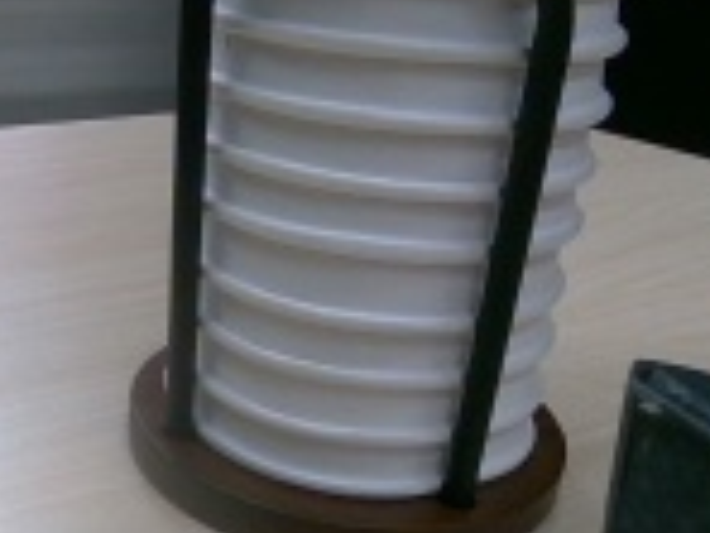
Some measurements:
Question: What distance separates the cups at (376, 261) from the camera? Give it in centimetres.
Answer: 21.0 cm.

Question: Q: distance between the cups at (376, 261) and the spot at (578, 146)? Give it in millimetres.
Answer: 47 mm.

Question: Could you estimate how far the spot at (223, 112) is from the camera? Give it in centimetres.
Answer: 21.6 cm.

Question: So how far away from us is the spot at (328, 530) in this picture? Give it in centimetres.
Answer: 21.9 cm.

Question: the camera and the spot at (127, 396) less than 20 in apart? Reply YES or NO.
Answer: YES.

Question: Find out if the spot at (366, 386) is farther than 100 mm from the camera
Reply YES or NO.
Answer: YES.

